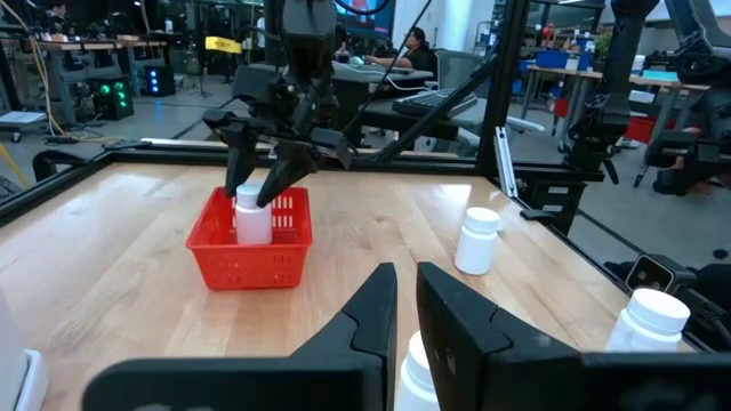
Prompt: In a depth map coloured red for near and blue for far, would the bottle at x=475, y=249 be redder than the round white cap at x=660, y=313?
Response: No.

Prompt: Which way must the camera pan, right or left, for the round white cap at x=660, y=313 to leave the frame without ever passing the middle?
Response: Left.

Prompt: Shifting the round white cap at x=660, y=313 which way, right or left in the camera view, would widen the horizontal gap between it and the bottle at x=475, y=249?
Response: Right.

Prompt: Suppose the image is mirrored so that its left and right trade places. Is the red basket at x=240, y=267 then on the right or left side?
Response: Right.

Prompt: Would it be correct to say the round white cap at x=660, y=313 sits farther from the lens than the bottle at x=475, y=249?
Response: No.

